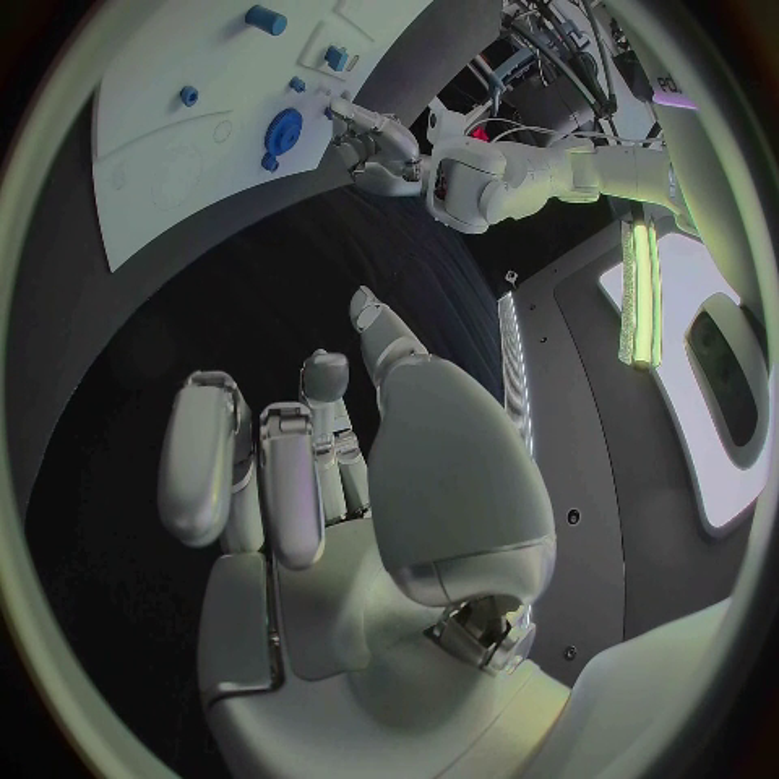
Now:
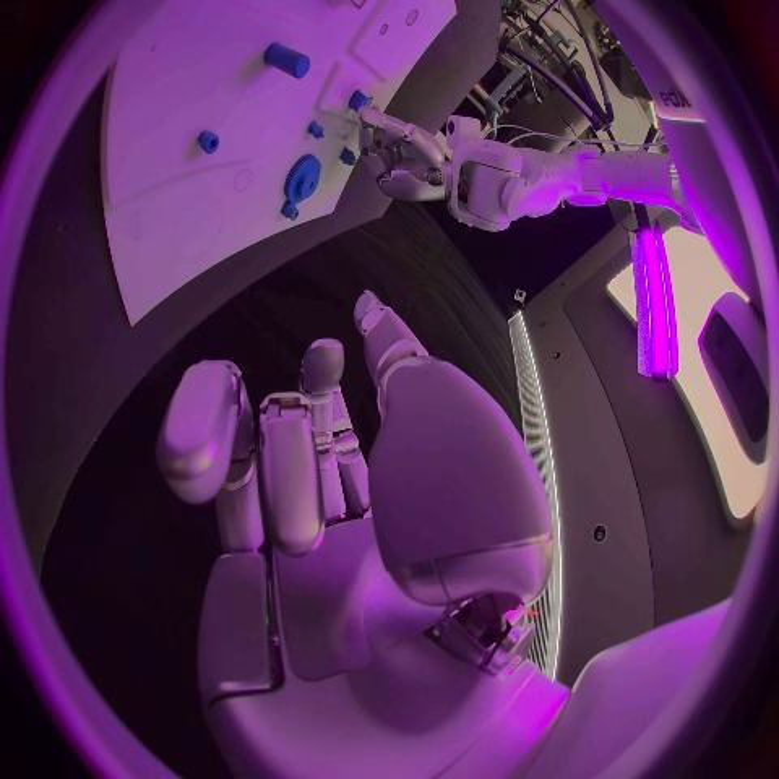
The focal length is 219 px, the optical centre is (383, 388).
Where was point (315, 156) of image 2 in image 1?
[297, 110]
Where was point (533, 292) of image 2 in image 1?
[525, 275]
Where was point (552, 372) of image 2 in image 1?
[538, 355]
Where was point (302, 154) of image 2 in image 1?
[283, 108]
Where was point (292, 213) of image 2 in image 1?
[272, 165]
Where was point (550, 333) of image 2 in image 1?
[539, 317]
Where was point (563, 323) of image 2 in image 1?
[553, 309]
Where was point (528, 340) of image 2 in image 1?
[516, 321]
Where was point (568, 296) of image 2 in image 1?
[560, 283]
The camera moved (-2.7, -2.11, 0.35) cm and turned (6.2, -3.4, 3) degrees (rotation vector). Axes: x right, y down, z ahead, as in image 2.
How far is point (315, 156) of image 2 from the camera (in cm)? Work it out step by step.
Same point in image 1: (297, 110)
Lens distortion: too large to triangulate
Estimated depth ~ 22.4 cm
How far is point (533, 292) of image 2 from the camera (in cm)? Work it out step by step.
Same point in image 1: (525, 275)
Lens distortion: too large to triangulate
Estimated depth ~ 249.0 cm
